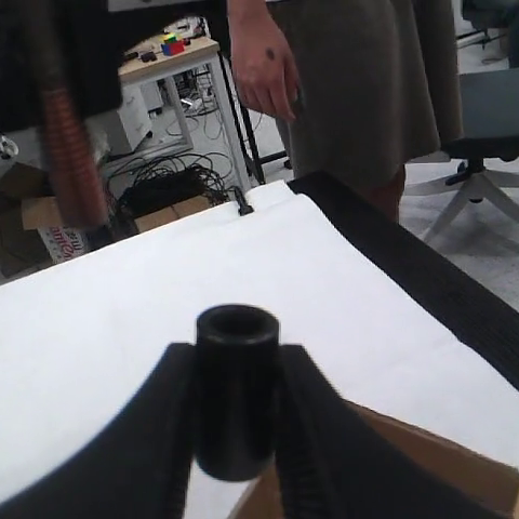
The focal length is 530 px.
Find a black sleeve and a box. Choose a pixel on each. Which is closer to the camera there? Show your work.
Black sleeve: pixel (236, 403), depth ≈ 10.5 cm
Box: pixel (454, 465), depth ≈ 35.9 cm
Compare the depths: 10.5 < 35.9
Closer: black sleeve
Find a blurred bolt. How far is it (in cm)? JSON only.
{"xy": [67, 146], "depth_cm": 10.0}
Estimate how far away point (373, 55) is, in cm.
82.8
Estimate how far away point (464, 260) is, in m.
1.702
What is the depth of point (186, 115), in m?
3.609
